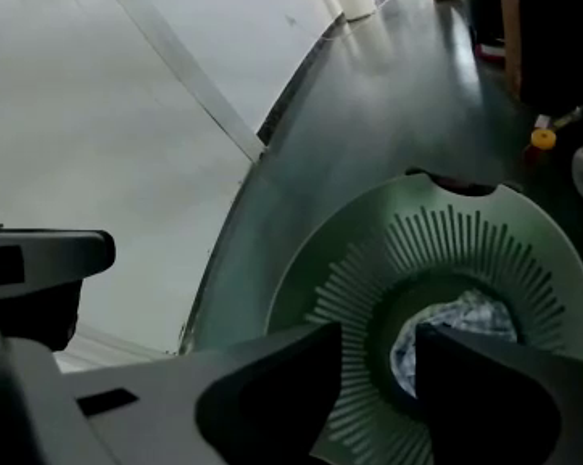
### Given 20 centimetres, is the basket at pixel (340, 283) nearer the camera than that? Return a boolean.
false

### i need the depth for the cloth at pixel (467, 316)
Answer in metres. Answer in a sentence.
The camera sees the cloth at pixel (467, 316) at a depth of 0.317 metres.

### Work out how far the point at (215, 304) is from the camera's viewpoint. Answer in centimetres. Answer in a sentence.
The z-distance from the camera to the point at (215, 304) is 88.3 centimetres.

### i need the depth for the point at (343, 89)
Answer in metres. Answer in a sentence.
In this image, the depth of the point at (343, 89) is roughly 1.215 metres.

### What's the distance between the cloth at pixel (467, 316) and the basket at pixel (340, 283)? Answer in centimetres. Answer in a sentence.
Between the cloth at pixel (467, 316) and the basket at pixel (340, 283), the distance is 21.8 centimetres.

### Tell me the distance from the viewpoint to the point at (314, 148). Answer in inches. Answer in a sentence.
The point at (314, 148) appears at a camera distance of 40.3 inches.

